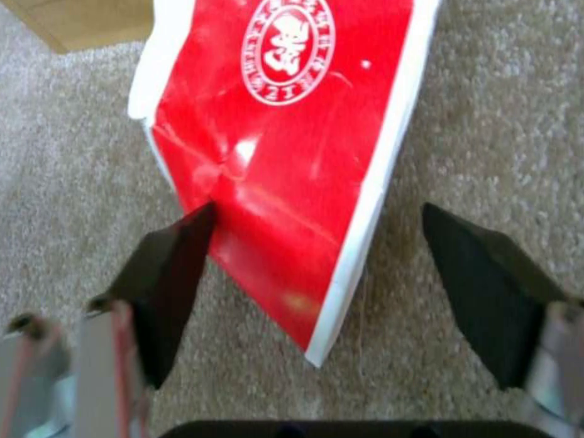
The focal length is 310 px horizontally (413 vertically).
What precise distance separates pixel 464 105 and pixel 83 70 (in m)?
0.31

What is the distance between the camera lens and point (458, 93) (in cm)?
15.5

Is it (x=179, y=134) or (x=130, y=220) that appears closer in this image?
(x=179, y=134)

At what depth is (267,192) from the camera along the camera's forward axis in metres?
0.12

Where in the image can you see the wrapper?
[286, 132]

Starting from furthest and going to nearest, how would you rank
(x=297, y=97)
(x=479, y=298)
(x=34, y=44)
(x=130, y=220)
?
(x=34, y=44), (x=130, y=220), (x=297, y=97), (x=479, y=298)

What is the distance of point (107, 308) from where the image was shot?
7.4 centimetres

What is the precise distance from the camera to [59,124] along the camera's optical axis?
0.894 ft

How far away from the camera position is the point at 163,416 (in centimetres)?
16.6

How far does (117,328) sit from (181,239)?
3.3 centimetres

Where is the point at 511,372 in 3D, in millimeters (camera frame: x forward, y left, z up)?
(81, -59, -31)

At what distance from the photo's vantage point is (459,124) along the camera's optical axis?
0.15 metres

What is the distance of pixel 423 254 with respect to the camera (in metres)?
0.14

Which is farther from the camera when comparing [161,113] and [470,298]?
[161,113]

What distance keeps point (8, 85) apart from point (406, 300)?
0.44 m

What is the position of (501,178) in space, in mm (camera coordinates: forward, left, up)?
(138, -95, 14)

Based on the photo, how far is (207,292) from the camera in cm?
17.9

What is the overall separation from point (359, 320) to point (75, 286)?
192mm
